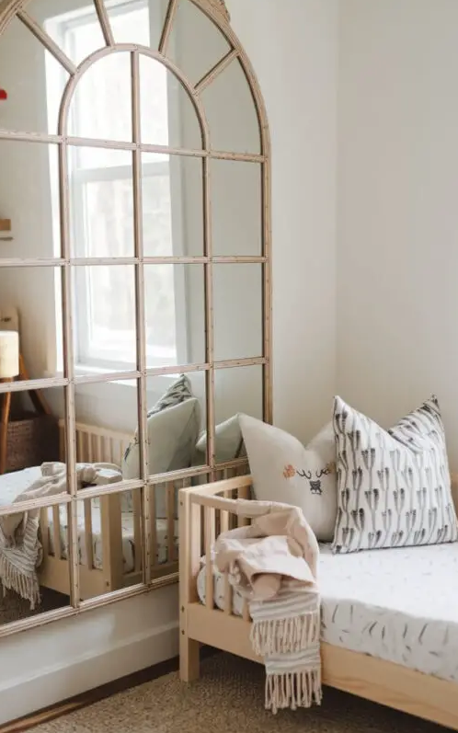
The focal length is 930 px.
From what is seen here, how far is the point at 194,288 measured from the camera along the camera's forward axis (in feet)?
9.37

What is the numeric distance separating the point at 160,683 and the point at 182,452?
682 mm

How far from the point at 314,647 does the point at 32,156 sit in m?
1.46

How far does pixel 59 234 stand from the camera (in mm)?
2482

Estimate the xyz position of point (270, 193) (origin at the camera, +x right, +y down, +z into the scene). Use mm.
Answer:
(139, -574, 3084)

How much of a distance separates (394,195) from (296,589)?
1434 millimetres

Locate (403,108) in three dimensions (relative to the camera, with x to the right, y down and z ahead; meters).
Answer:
(0.58, -0.87, 3.12)

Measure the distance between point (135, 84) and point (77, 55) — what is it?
20 cm

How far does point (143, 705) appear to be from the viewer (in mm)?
2615

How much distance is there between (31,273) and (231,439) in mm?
924

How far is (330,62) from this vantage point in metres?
3.28

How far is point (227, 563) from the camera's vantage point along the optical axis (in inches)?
98.0

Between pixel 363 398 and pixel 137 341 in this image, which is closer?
pixel 137 341

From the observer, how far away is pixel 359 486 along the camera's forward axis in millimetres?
2737

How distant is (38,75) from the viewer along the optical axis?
2.40m

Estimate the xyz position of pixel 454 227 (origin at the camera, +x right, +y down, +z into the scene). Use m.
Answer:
(0.73, -0.45, 3.01)

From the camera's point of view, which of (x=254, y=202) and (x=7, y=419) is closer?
(x=7, y=419)

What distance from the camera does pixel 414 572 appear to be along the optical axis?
2.57 metres

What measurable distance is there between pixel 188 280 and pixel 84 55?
28.6 inches

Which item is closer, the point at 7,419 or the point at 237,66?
the point at 7,419

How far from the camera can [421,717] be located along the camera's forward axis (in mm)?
2361
